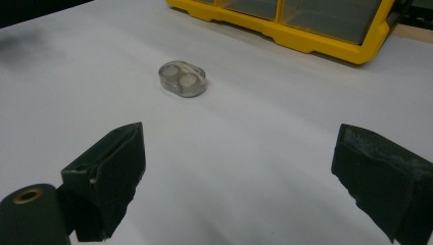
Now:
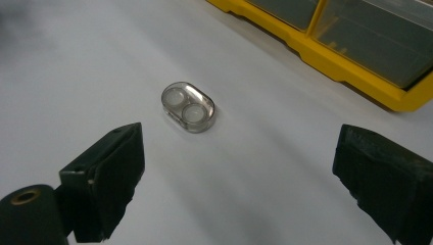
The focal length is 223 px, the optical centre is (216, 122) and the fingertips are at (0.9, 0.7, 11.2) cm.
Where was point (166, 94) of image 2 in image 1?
[163, 69]
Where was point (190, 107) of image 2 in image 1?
[183, 76]
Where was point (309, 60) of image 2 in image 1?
[282, 41]
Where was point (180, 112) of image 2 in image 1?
[175, 80]
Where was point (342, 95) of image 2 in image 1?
[314, 62]
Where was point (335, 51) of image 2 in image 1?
[302, 29]
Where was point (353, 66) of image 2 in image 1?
[318, 37]
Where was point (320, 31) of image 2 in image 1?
[286, 18]
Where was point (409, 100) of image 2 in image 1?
[365, 49]
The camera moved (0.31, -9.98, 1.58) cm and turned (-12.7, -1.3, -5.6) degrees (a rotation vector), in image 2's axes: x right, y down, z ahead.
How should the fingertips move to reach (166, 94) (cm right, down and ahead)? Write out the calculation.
Same point in image 1: (163, 69)
Lens distortion: small
Corrected for the turn = (163, 69) rotated by (12.7, 1.3, 5.6) degrees = (172, 8)
Parallax in y = 8 − 94 = -86 px
Pixels from centre = 8 − 122 = -114 px
Depth = (focal length × move down − pixels from centre × move ahead) / parallax = (223 × (-9.98) − (-114) × 1.58) / (-86) = (-2225.54 − (-180.12)) / (-86) = -2045.42 / (-86) = 23.8 cm
Right of the camera = (x − centre x) × depth / focal length = (166 − 216) × 23.8 / 223 = -5.3 cm
Down from the camera = (y − centre y) × depth / focal length = (94 − 122) × 23.8 / 223 = -3.0 cm
From the fingertips = (right, down, depth) − fingertips = (-5.3, -3.0, 23.8) − (0.9, 0.7, 11.2) = (-6.2, -3.7, 12.6) cm
Would the fingertips close on that exact spot? no
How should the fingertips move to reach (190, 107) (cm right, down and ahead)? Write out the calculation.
Same point in image 1: (183, 76)
Lens distortion: small
Corrected for the turn = (183, 76) rotated by (12.7, 1.3, 5.6) degrees = (193, 18)
Parallax in y = 18 − 107 = -89 px
Pixels from centre = 18 − 122 = -104 px
Depth = (focal length × move down − pixels from centre × move ahead) / parallax = (223 × (-9.98) − (-104) × 1.58) / (-89) = (-2225.54 − (-164.32)) / (-89) = -2061.22 / (-89) = 23.2 cm
Right of the camera = (x − centre x) × depth / focal length = (190 − 216) × 23.2 / 223 = -2.7 cm
Down from the camera = (y − centre y) × depth / focal length = (107 − 122) × 23.2 / 223 = -1.6 cm
From the fingertips = (right, down, depth) − fingertips = (-2.7, -1.6, 23.2) − (0.9, 0.7, 11.2) = (-3.6, -2.3, 12.0) cm
Would the fingertips close on that exact spot? no
